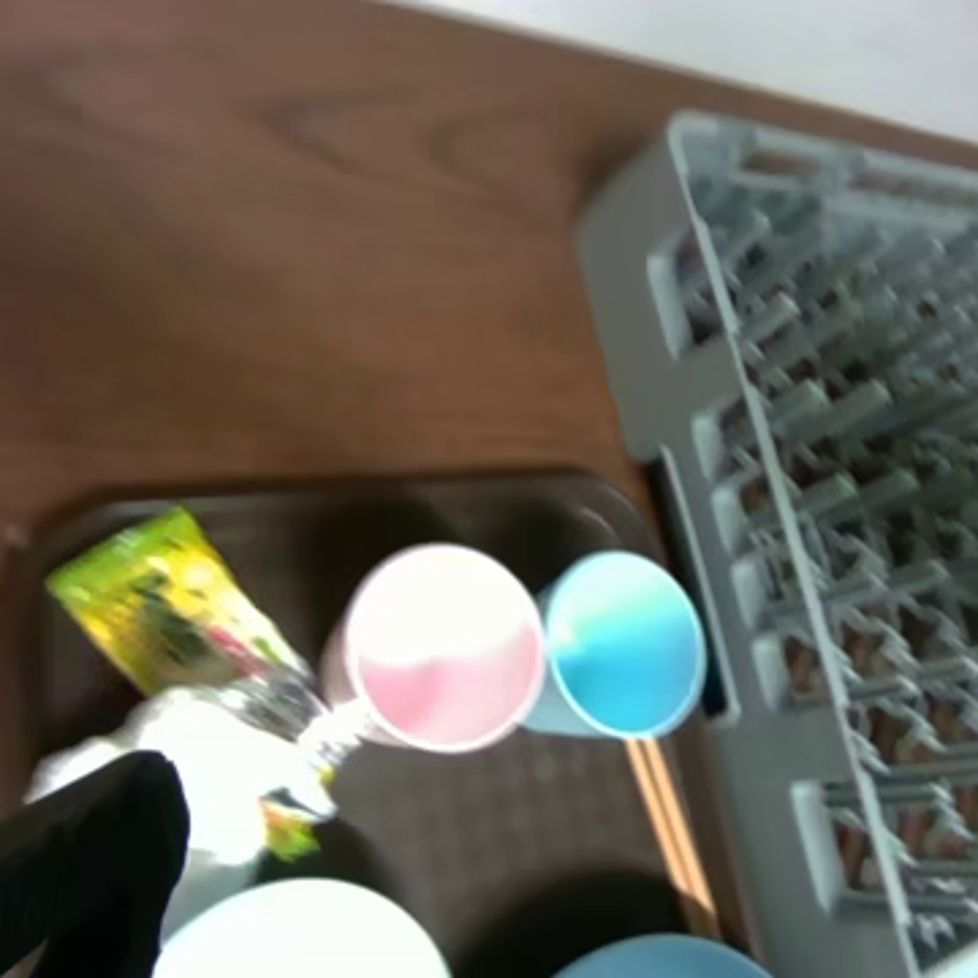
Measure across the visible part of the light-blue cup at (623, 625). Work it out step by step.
Physical span ≈ 7.6 cm
Edge pixels: (610, 735), (633, 554)
Span in the image = √((633 − 610)² + (735 − 554)²) = 182 px
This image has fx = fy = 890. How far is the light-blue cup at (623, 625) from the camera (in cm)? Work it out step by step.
Distance from the camera = focal length × physical span / span in the image = 890 × 7.6 / 182 = 37.2 cm
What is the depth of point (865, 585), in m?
0.550
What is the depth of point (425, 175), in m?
0.503
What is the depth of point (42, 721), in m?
0.326
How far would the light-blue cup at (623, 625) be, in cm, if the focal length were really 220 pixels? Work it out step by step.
Distance from the camera = focal length × physical span / span in the image = 220 × 7.6 / 182 = 9.2 cm
